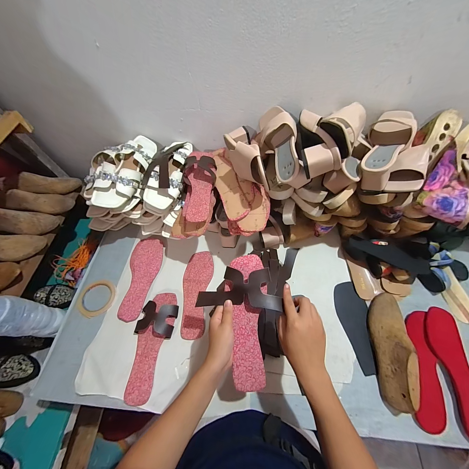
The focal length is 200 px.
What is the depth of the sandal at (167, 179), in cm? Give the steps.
Edges: (176, 142), (155, 214)
Real span ≈ 21.4 cm
Span in pixels = sqrt((176 - 155)^2 + (214 - 142)^2) = 75 px
Distance from the camera = focal length * real span / span in pixels = 200 * 21.4 / 75 = 57.1 cm
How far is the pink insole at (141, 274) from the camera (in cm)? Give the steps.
Edges: (153, 236), (125, 322)
Real span ≈ 26.4 cm
Span in pixels = sqrt((153 - 125)^2 + (322 - 236)^2) = 90 px
Distance from the camera = focal length * real span / span in pixels = 200 * 26.4 / 90 = 58.7 cm
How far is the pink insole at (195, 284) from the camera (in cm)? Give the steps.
Edges: (201, 251), (188, 340)
Real span ≈ 25.2 cm
Span in pixels = sqrt((201 - 188)^2 + (340 - 251)^2) = 90 px
Distance from the camera = focal length * real span / span in pixels = 200 * 25.2 / 90 = 56.0 cm
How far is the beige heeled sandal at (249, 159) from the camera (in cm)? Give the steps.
Edges: (244, 126), (266, 191)
Real span ≈ 16.9 cm
Span in pixels = sqrt((266 - 244)^2 + (191 - 126)^2) = 69 px
Distance from the camera = focal length * real span / span in pixels = 200 * 16.9 / 69 = 49.0 cm
